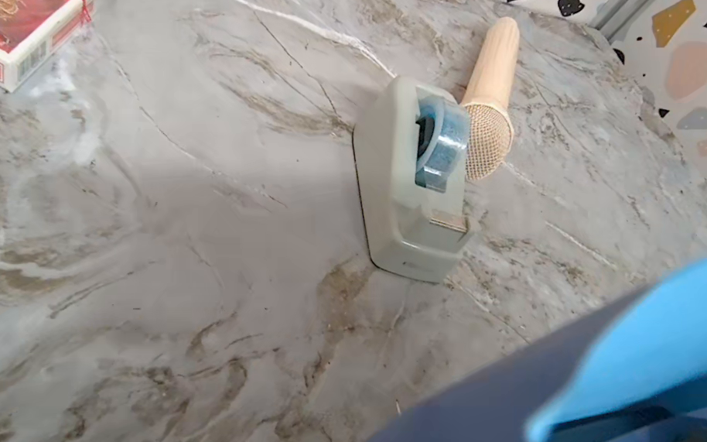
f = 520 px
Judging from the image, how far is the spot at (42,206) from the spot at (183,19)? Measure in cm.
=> 17.4 cm.
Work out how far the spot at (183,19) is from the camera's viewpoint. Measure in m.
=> 0.350 m.
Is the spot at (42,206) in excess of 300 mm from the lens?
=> No.
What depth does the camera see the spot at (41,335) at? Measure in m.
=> 0.198 m.
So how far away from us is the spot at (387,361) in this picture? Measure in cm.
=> 28.1 cm.
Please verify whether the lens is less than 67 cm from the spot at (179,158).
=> Yes.
